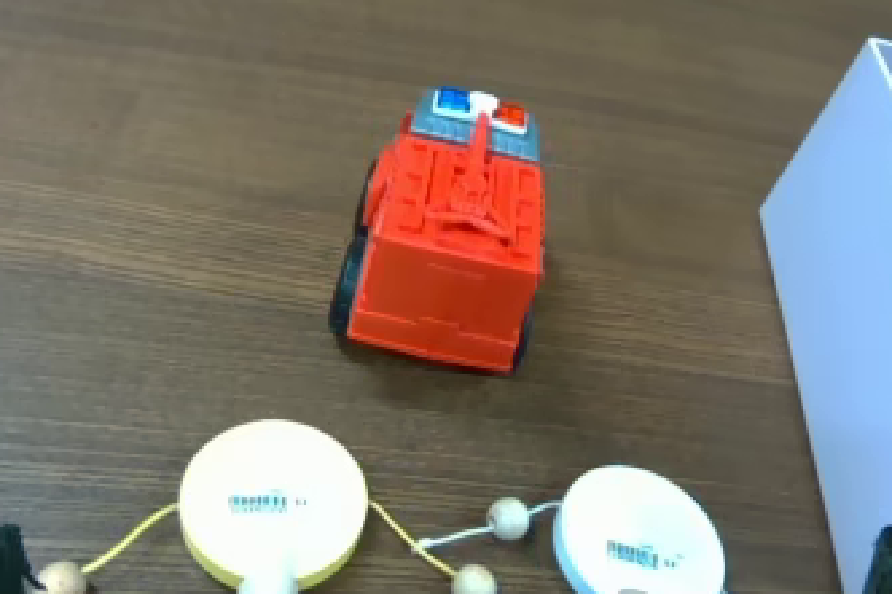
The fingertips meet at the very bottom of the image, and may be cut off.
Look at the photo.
Q1. How far would the fingers have to move in a straight line to touch the red toy car?
A1. Approximately 14.2 cm

